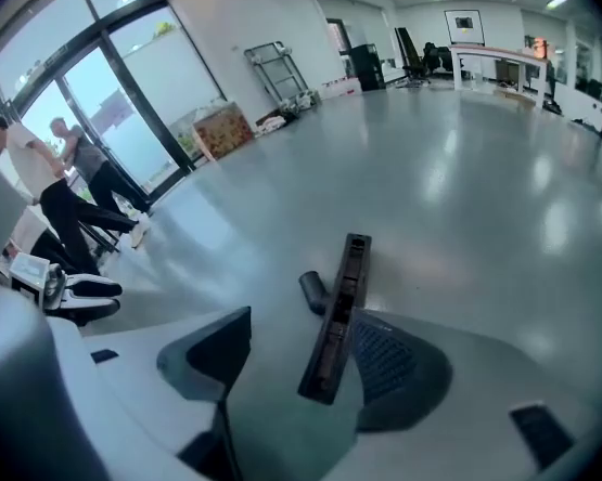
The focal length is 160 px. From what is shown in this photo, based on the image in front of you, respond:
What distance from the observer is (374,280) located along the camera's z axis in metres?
0.274

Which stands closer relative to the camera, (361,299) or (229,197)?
(361,299)

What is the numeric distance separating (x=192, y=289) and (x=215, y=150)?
5.929 feet

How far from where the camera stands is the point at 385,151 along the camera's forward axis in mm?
517

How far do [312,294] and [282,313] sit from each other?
0.078m

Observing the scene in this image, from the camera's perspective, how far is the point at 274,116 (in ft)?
6.439

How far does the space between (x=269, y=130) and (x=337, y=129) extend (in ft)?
3.337

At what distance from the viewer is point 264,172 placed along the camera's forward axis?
78.6cm

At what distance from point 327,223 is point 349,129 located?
73.0 centimetres

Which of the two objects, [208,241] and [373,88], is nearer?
[208,241]

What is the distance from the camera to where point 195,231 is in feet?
2.201

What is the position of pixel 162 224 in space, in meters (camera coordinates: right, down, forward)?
(-1.041, -0.103, 1.000)

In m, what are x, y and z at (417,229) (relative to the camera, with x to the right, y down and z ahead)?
(0.240, -0.020, 0.297)

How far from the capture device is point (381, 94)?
1258mm

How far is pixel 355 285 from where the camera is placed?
0.254 metres

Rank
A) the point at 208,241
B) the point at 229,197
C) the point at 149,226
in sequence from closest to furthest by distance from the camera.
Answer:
the point at 208,241, the point at 229,197, the point at 149,226

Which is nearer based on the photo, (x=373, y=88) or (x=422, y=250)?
(x=422, y=250)

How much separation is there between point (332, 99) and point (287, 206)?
253.2cm

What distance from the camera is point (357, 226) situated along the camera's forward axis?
36.0cm

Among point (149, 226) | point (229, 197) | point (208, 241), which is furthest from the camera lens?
point (149, 226)

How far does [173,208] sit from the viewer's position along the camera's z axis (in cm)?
113.0

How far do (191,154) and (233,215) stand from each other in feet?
6.577

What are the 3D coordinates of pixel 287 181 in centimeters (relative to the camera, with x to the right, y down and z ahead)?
(-5.2, -23.6, 62.4)
